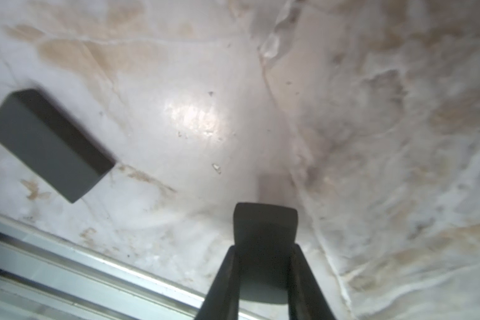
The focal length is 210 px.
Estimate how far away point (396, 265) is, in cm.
11.4
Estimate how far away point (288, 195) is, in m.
0.103
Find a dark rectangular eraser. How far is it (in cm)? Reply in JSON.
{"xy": [28, 126], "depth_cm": 8.7}
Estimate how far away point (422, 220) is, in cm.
10.4
